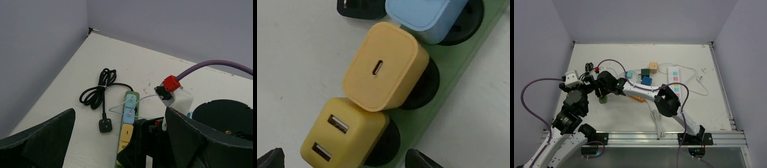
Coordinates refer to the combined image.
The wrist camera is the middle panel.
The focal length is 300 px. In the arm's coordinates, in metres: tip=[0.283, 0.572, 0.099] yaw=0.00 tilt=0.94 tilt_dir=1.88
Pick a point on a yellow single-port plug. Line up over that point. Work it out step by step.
Yellow single-port plug: at (386, 76)
Spot straight below the gripper: (349, 155)
Offset right in the image ~ 0.020 m
Offset up in the image ~ 0.039 m
Image right, in the arm's axes = (cos(yaw), sin(yaw)) = (cos(0.00), sin(0.00)) = (1.000, 0.000)
Image up, in the arm's axes = (-sin(yaw), cos(yaw)) = (0.000, 1.000)
Move = offset right * image right + offset up * image up = 0.020 * (1.000, 0.000) + 0.039 * (0.000, 1.000) = (0.020, 0.039) m
Goal = tip + move = (0.283, 0.572) + (0.020, 0.039) = (0.303, 0.611) m
Length of the move = sqrt(0.020**2 + 0.039**2) = 0.044 m
Lined up already (within 0.02 m)? 0.044 >= 0.02, so no
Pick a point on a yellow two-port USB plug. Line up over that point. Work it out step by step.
Yellow two-port USB plug: at (345, 137)
Spot straight below the gripper: (349, 155)
Offset right in the image ~ -0.001 m
Offset up in the image ~ 0.009 m
Image right, in the arm's axes = (cos(yaw), sin(yaw)) = (cos(0.00), sin(0.00)) = (1.000, 0.000)
Image up, in the arm's axes = (-sin(yaw), cos(yaw)) = (0.000, 1.000)
Move = offset right * image right + offset up * image up = -0.001 * (1.000, 0.000) + 0.009 * (0.000, 1.000) = (-0.001, 0.009) m
Goal = tip + move = (0.283, 0.572) + (-0.001, 0.009) = (0.282, 0.581) m
Length of the move = sqrt((-0.001)**2 + 0.009**2) = 0.009 m
Lined up already (within 0.02 m)? 0.009 < 0.02, so yes
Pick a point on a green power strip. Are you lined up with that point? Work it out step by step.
Green power strip: at (448, 77)
Spot straight below the gripper: (349, 155)
Offset right in the image ~ 0.046 m
Offset up in the image ~ 0.043 m
Image right, in the arm's axes = (cos(yaw), sin(yaw)) = (cos(0.00), sin(0.00)) = (1.000, 0.000)
Image up, in the arm's axes = (-sin(yaw), cos(yaw)) = (0.000, 1.000)
Move = offset right * image right + offset up * image up = 0.046 * (1.000, 0.000) + 0.043 * (0.000, 1.000) = (0.046, 0.043) m
Goal = tip + move = (0.283, 0.572) + (0.046, 0.043) = (0.329, 0.615) m
Length of the move = sqrt(0.046**2 + 0.043**2) = 0.063 m
Lined up (within 0.02 m)? 0.063 >= 0.02, so no
